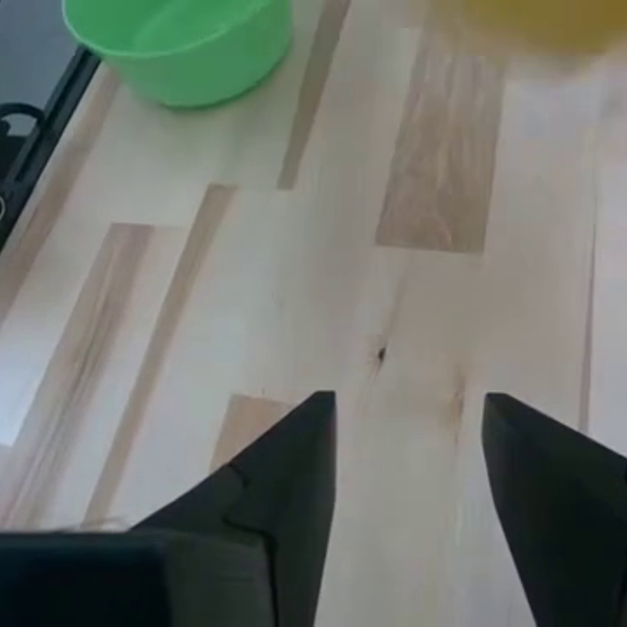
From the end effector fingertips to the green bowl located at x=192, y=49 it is 22.2cm.
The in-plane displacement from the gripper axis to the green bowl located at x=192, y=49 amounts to 8.6cm to the left and 8.0cm up.
